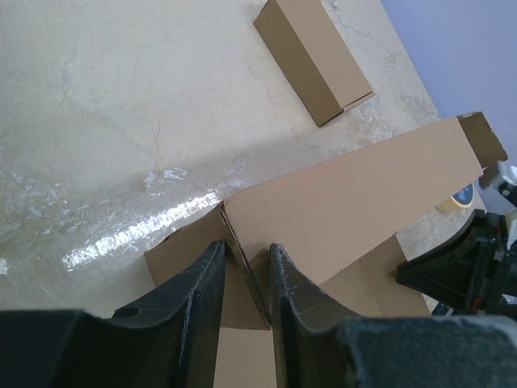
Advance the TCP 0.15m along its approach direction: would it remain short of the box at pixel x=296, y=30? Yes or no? Yes.
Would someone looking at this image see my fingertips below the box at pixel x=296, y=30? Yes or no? Yes.
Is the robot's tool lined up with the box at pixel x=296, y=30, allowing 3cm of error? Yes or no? No.
